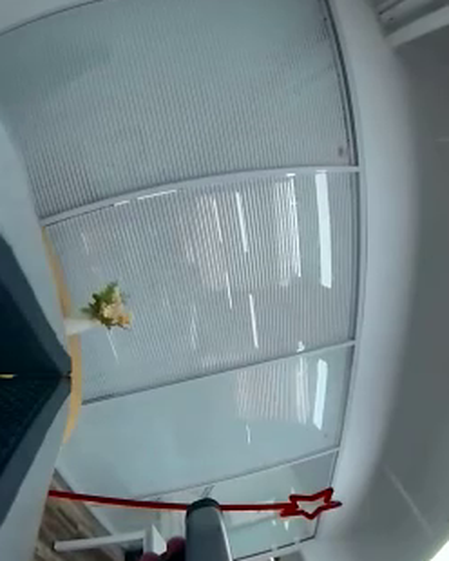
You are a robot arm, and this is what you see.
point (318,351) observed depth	1.75 m.
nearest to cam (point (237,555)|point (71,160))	Point (71,160).
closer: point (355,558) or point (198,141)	Point (198,141).
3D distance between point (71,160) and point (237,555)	3.99 m.
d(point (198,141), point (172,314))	0.89 m.
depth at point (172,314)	1.51 m.
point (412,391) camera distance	2.03 m.
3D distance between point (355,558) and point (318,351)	2.98 m.
